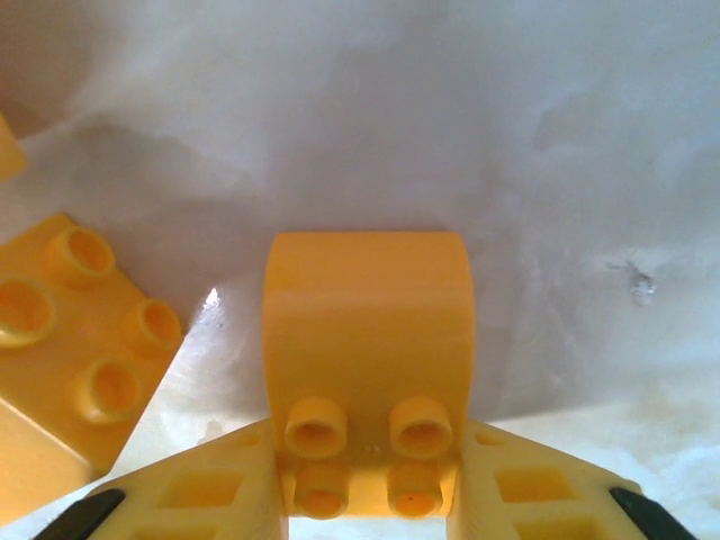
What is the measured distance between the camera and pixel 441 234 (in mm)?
74

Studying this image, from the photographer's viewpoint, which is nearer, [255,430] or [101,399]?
[101,399]

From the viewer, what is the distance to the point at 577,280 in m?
0.08

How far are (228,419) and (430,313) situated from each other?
0.189ft

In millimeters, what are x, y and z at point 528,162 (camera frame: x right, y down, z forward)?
(27, -18, 71)

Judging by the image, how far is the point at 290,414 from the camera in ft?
0.23

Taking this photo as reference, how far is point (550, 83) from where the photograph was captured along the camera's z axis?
0.07 m

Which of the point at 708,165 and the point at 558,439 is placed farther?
the point at 558,439

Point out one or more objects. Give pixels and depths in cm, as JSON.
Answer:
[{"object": "yellow brick", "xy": [366, 326], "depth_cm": 6.5}]

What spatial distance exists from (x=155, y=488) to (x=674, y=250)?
0.10m

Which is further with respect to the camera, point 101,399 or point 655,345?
point 655,345

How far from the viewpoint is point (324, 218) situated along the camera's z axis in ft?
0.25

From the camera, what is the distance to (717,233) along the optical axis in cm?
7.7

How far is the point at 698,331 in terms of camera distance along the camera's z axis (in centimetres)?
8.7

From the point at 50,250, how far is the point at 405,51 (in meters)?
0.06

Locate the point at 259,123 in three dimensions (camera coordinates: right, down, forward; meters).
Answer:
(-0.016, -0.023, 0.068)

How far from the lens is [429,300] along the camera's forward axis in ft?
0.22

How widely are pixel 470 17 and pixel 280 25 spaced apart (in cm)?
2.7
